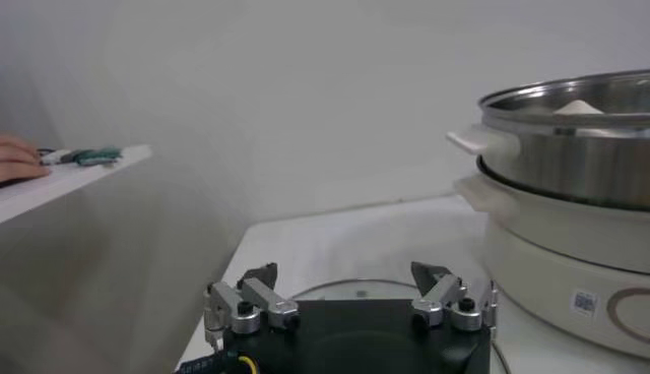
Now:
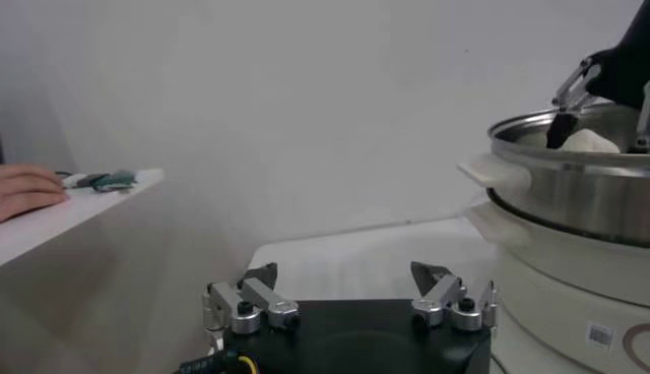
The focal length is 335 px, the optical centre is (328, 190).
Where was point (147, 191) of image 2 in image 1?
[135, 166]
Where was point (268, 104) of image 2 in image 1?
[257, 80]
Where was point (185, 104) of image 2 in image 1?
[172, 80]
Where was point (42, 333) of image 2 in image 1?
[33, 315]
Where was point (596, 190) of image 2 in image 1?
[587, 154]
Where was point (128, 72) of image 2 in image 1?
[112, 46]
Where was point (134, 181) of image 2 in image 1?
[119, 156]
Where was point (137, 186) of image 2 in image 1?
[122, 161]
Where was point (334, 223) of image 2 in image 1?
[326, 202]
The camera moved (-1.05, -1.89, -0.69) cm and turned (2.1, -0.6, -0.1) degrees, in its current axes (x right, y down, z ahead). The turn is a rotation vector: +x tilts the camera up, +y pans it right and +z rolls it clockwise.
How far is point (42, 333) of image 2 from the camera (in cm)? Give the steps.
Same point in image 1: (33, 315)
Lens distortion: small
With the camera's turn undone = (33, 315) rotated by (-2.1, 0.6, 0.1) degrees = (35, 327)
Shift in x = 35 − 42 = -7 px, too small to triangulate
Depth by eye ≈ 80.5 cm
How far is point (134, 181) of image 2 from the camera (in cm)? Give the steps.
Same point in image 1: (119, 156)
Lens distortion: small
With the camera's turn undone = (119, 156) rotated by (-2.1, 0.6, 0.1) degrees = (125, 168)
Shift in y = 168 − 181 = -13 px
Pixels from centre = 168 − 190 = -22 px
Depth = (focal length × move down − pixels from centre × move ahead) ÷ shift = (335 × (-1.89) − (-22) × (-0.69)) ÷ (-13) = (-633.15 − 15.18) ÷ (-13) = -648.33 ÷ (-13) = 49.9 cm
